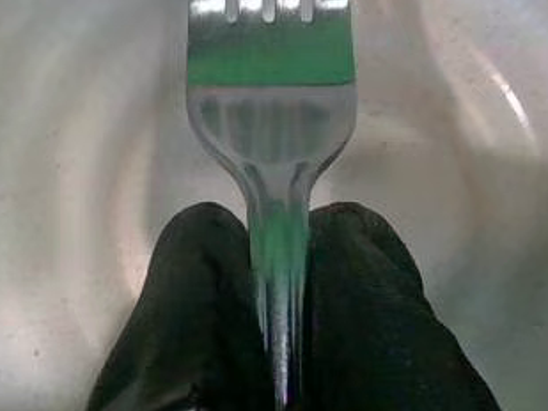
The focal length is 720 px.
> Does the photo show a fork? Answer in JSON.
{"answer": true}
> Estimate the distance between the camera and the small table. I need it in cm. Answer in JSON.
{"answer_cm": null}
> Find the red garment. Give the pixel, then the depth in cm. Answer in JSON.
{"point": null, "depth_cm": null}
